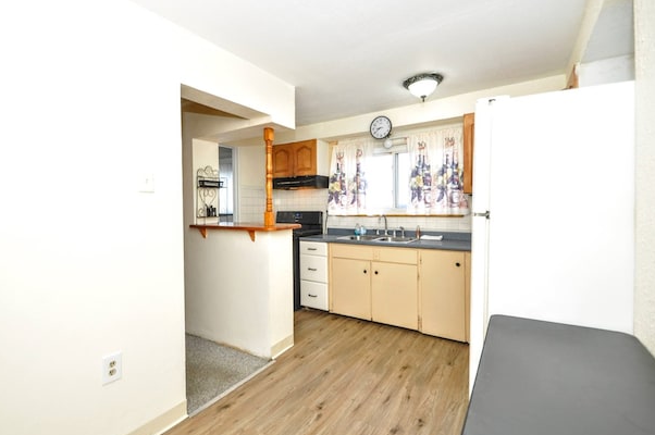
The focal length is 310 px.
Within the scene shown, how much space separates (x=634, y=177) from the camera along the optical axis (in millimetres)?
1024

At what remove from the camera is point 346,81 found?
260 centimetres

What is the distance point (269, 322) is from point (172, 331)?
83 cm

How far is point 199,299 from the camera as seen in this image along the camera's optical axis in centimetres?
287

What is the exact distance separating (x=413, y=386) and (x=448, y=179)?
2032 millimetres

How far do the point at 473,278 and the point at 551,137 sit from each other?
0.68 m

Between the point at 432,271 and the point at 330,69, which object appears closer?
the point at 330,69

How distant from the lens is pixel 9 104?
3.81ft

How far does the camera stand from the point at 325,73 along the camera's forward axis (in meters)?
2.43

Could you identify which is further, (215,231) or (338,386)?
(215,231)

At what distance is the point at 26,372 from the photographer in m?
1.22

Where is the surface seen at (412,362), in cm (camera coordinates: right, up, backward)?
(66, -113, -241)

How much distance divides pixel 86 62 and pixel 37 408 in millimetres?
1514

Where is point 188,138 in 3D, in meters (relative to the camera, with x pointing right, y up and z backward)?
(-1.35, 0.77, -2.93)

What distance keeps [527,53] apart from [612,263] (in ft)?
5.90

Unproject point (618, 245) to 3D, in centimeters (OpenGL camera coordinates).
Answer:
(97, -9, -105)

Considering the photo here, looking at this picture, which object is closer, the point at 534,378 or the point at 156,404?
the point at 534,378

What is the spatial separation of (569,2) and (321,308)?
124 inches

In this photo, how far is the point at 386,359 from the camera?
2460 millimetres

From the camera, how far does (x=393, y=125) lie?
3.38m

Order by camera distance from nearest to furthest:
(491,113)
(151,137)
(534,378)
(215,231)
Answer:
(534,378) < (491,113) < (151,137) < (215,231)

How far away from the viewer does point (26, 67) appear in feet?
3.94

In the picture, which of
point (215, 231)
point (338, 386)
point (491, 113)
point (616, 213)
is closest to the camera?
point (616, 213)
